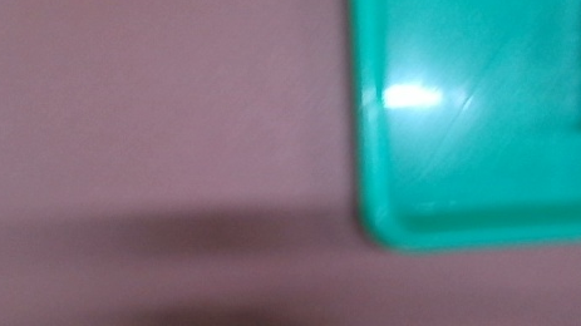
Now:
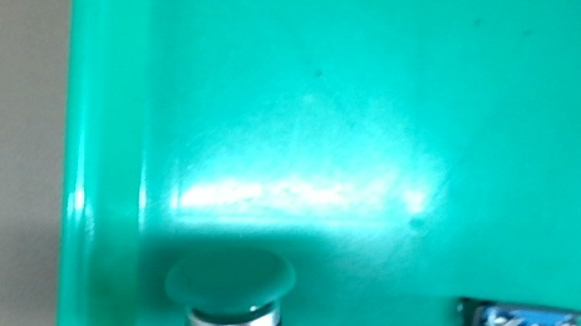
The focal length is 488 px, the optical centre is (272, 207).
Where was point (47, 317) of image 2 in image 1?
[325, 38]
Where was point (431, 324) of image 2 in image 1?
[573, 17]
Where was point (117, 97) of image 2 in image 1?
out of view
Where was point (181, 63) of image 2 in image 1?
out of view
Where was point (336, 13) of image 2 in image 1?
out of view
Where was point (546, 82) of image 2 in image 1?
out of view
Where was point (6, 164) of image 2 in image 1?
out of view
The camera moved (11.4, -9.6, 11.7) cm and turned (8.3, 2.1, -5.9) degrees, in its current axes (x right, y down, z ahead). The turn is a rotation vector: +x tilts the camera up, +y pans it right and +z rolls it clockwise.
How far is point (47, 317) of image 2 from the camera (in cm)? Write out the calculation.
Match in image 1: (325, 38)
Lens distortion: small
Without the rotation = (325, 38) rotated by (-8.3, -2.1, 5.9) degrees = (318, 119)
Disparity in x = 318 - 47 = 271 px
Pixels from centre = 318 - 272 = 46 px
Depth = (focal length · move right - pixels from centre · move ahead) / disparity = (488 · 11.4 - 46 · 11.7) / 271 = (5563.2 - 538.2) / 271 = 5025 / 271 = 18.5 cm
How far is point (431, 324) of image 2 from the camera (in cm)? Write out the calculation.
Match in image 1: (573, 17)
Lens distortion: small
Without the rotation = (573, 17) rotated by (-8.3, -2.1, 5.9) degrees = (551, 126)
Disparity in y = 126 - 324 = -198 px
Pixels from centre = 126 - 207 = -81 px
Depth = (focal length · move down - pixels from centre · move ahead) / disparity = (488 · (-9.6) - (-81) · 11.7) / (-198) = (-4684.8 - (-947.7)) / (-198) = -3737.1 / (-198) = 18.9 cm
